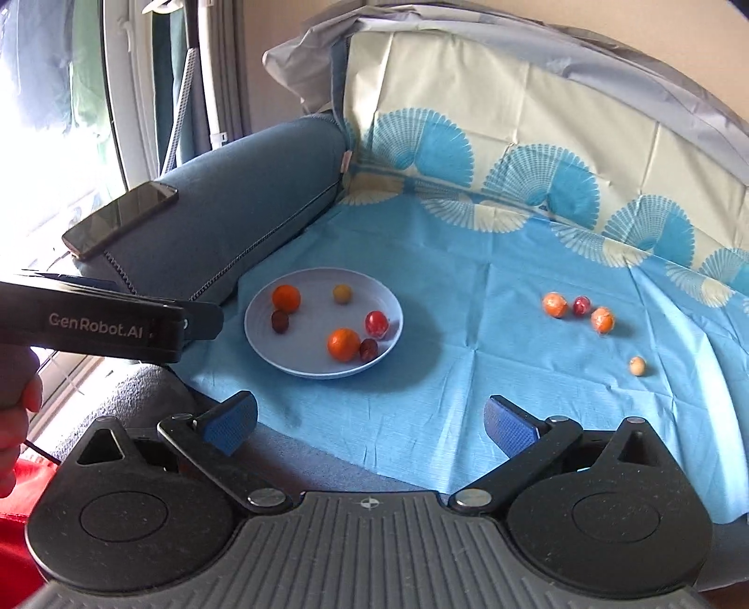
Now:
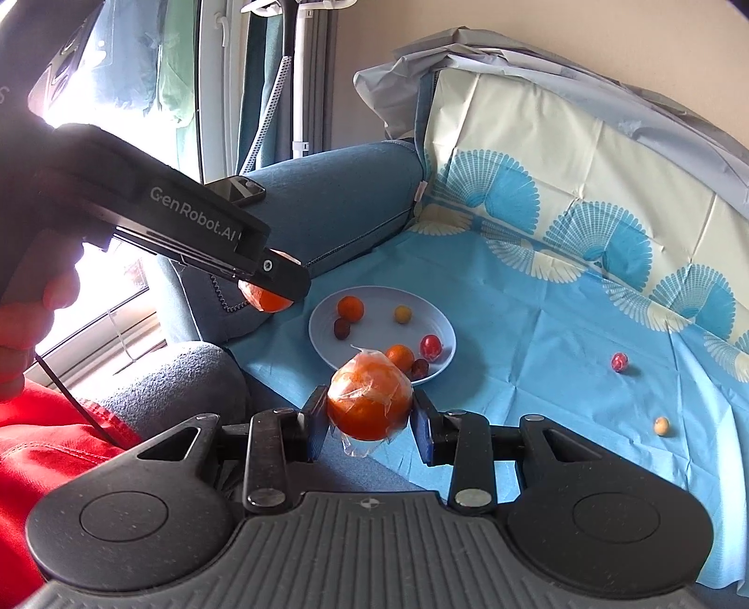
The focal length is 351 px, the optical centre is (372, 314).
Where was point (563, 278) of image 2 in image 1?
[508, 227]
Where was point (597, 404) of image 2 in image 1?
[565, 355]
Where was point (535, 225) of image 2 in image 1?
[471, 177]
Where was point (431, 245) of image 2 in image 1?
[364, 215]
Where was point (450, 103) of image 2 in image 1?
[365, 67]
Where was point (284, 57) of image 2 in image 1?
[190, 50]
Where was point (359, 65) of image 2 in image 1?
[269, 43]
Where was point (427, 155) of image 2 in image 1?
[348, 124]
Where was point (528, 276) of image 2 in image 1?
[471, 230]
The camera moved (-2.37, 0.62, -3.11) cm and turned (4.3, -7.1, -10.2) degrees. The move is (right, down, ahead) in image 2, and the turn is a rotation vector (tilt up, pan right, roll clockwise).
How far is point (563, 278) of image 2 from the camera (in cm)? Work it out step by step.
In image 1: (508, 227)
Lens distortion: too large to triangulate
Depth by eye: about 67.3 cm
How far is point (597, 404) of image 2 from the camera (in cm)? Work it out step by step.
In image 1: (565, 355)
Lens distortion: too large to triangulate
Depth by eye: about 41.6 cm
